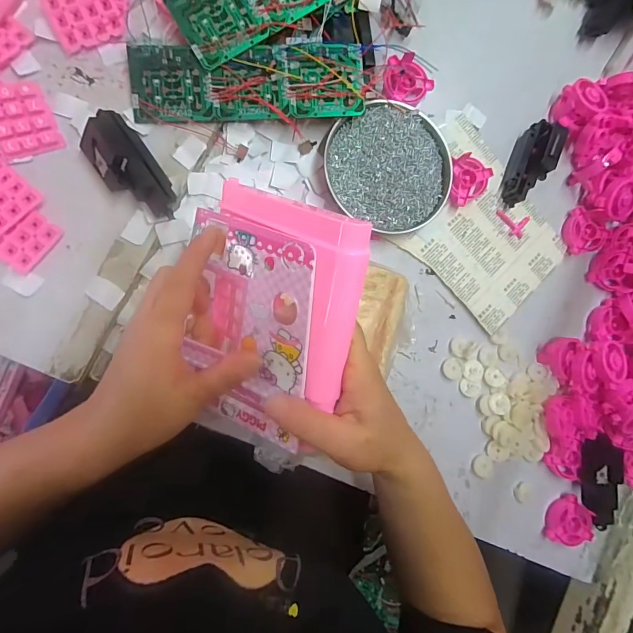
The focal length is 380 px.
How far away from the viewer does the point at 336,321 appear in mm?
230

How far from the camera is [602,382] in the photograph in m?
0.416

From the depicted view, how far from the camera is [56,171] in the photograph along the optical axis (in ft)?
1.148

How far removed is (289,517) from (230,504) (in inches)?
2.55

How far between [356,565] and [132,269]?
364 millimetres

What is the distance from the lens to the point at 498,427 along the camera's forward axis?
42.1 cm

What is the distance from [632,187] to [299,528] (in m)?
0.536

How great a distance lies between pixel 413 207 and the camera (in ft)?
1.285

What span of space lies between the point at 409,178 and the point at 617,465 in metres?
0.387

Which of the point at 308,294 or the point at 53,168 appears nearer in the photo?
the point at 308,294

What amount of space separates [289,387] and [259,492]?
0.237 m

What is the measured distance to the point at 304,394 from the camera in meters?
0.251

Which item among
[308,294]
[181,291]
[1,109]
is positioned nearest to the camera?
[308,294]

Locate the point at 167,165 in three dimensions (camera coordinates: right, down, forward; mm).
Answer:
(-141, -145, 362)

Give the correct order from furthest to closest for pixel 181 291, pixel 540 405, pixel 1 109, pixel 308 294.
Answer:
pixel 540 405 > pixel 1 109 > pixel 181 291 > pixel 308 294

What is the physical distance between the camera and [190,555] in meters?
0.251

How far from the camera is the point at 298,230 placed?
0.225 meters

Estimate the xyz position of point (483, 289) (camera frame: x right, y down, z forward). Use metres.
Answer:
(0.189, -0.031, 0.420)

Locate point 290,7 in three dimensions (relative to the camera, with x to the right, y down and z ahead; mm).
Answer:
(-24, -290, 342)

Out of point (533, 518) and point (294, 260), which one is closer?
point (294, 260)

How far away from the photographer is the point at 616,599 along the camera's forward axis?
0.440 meters

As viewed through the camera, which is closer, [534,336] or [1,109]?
[1,109]

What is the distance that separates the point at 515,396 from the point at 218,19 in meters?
0.485
